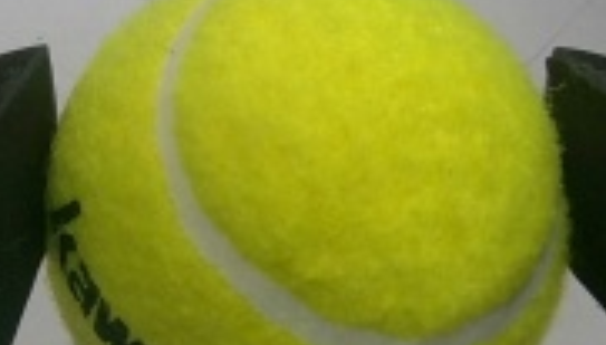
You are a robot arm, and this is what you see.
Input: Of the spot at pixel (1, 142) and the spot at pixel (554, 31), which lies nearer to the camera?
Output: the spot at pixel (1, 142)
Input: Give the depth of the spot at pixel (1, 95) relative to the camera. Round it.
Output: 9 cm
Input: What's the 3D distance the spot at pixel (554, 31) to the spot at pixel (1, 95)? Round it.
Output: 28 cm
Input: How far away does the spot at pixel (45, 128) sit from the point where this was shot? Round it.
Output: 10 cm
